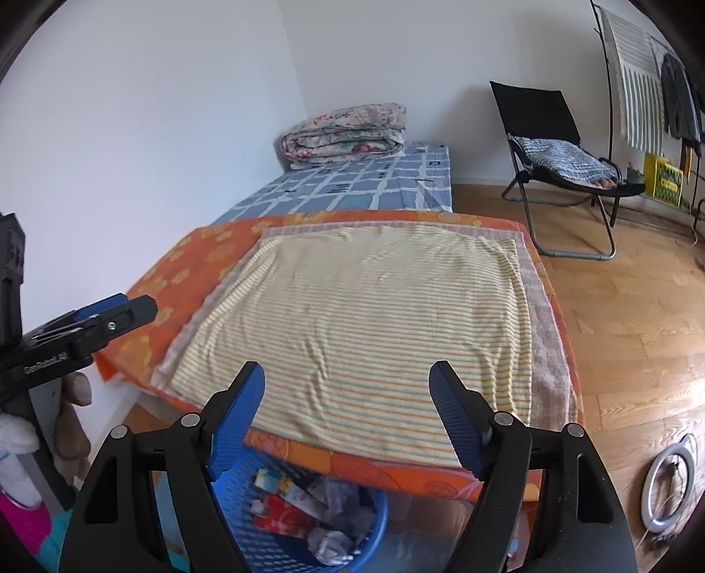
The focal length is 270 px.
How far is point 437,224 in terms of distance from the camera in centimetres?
58.3

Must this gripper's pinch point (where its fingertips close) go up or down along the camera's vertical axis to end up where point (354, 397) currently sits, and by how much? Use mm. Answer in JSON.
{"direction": "down", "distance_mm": 90}

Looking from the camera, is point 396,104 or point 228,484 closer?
point 228,484

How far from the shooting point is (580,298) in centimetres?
72.0

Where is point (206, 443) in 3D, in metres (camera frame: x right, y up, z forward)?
(-0.043, -0.046, 0.066)

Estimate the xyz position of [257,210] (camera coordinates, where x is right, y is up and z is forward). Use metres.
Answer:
(-0.365, 0.334, 1.030)

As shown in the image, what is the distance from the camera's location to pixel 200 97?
0.85 metres

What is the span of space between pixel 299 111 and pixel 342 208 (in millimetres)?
1318

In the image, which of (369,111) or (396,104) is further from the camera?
(396,104)

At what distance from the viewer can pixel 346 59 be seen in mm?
1350

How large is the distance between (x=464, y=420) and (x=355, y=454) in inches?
8.85

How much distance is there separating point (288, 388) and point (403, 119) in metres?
1.48

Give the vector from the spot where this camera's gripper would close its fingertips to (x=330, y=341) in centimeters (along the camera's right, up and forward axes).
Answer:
(-2.5, -3.3, 25.3)

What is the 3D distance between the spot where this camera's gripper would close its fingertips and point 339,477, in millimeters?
199

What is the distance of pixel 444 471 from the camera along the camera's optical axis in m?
0.23

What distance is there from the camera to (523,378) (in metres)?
0.28

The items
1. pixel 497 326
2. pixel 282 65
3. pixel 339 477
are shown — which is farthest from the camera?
pixel 282 65

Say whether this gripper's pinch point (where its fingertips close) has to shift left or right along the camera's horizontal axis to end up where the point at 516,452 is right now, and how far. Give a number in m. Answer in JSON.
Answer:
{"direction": "right", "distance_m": 0.047}

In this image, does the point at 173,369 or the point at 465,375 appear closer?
the point at 465,375

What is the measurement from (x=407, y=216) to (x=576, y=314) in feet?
2.24

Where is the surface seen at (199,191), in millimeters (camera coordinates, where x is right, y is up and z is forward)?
(-647, 442, 1004)

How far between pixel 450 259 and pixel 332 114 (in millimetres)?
1283

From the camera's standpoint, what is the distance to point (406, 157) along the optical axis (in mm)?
1315

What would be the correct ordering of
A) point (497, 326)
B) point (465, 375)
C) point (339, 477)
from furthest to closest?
point (497, 326) → point (465, 375) → point (339, 477)

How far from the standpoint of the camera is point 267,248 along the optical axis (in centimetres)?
63.0

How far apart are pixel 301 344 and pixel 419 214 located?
478 millimetres

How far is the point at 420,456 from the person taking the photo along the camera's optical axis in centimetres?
24.2
